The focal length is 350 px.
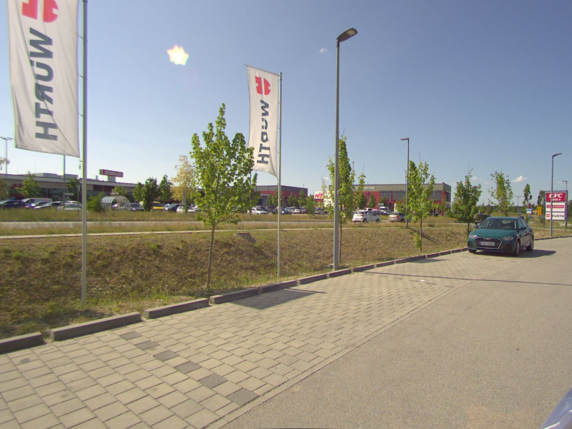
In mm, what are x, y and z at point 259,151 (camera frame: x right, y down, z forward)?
(-1034, -2329, 13653)

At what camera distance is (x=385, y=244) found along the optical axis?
2286 centimetres

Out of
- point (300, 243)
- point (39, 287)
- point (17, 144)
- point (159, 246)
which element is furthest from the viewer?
point (300, 243)

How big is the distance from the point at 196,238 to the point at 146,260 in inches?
103

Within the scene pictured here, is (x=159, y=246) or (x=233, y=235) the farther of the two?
(x=233, y=235)

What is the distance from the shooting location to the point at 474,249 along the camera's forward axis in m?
13.9

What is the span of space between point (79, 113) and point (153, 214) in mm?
31870

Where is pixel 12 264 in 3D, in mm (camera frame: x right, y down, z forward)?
(-7153, 1262, 9599)

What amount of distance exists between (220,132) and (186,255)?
4653mm

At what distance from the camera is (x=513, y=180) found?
29.5m

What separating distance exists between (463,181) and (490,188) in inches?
313

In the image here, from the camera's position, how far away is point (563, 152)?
25228mm

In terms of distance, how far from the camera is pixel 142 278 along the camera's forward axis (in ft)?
37.4

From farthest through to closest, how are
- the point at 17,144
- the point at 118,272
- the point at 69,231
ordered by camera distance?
the point at 69,231
the point at 118,272
the point at 17,144

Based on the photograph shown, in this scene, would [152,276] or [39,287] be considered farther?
[152,276]

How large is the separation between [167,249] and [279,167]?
512cm

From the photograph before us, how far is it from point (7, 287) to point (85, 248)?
2515 mm

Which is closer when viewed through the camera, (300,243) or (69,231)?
(69,231)

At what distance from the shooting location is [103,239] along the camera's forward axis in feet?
40.5

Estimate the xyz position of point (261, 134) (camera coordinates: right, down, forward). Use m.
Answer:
(-0.90, -2.88, 13.38)

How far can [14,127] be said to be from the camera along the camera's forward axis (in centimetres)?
867

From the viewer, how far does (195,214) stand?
10.6 m

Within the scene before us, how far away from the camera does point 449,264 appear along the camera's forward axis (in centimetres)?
1030
